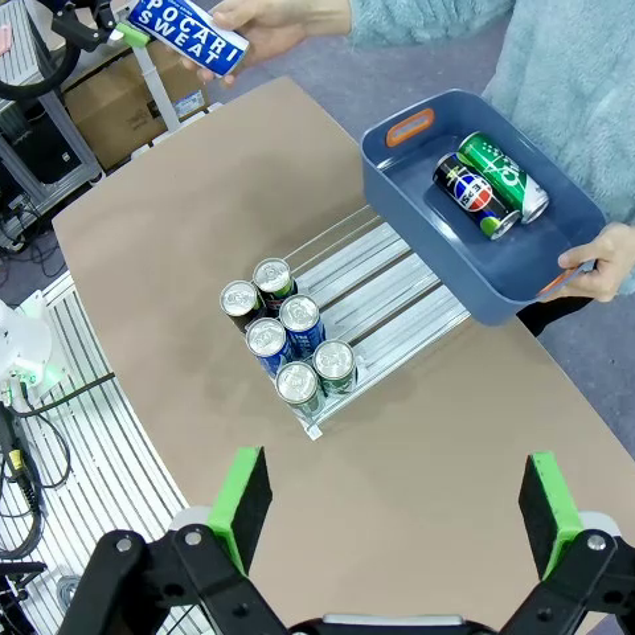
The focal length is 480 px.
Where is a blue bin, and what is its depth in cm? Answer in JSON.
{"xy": [521, 265], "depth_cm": 58.8}
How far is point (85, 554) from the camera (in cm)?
71.8
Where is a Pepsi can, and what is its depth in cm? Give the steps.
Location: (298, 314)
Edges: (288, 332), (319, 317)
Size in the image = sqrt((319 - 288)^2 + (332 - 317)^2) = 34 px
True size: about 4.4 cm
Distance from the camera = focal length * true size / size in the image = 480 * 4.4 / 34 = 62.1 cm
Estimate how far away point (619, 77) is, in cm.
45.9
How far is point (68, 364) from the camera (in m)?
0.84
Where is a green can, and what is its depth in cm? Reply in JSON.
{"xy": [480, 152], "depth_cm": 57.9}
